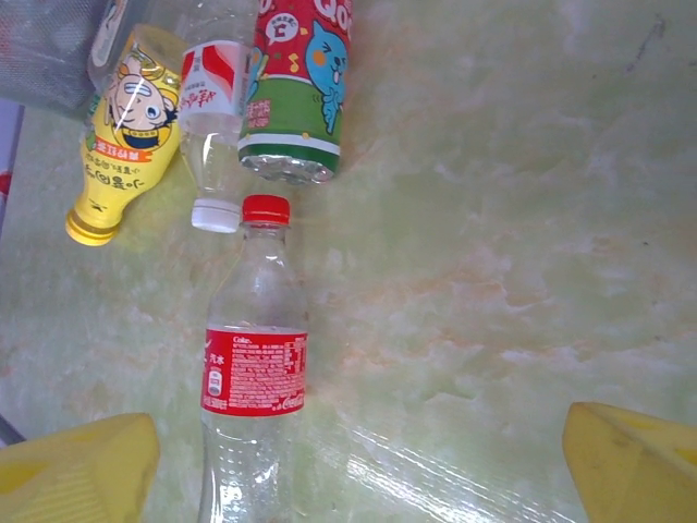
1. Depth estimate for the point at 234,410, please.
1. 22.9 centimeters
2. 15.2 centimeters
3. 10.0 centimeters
1
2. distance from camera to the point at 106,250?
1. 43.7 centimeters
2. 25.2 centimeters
1
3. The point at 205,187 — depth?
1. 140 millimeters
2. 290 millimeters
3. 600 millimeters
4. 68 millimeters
2
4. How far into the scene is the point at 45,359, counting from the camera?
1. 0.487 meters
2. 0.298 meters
1
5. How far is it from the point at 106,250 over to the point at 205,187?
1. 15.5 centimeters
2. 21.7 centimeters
2
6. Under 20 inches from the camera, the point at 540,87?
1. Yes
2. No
1
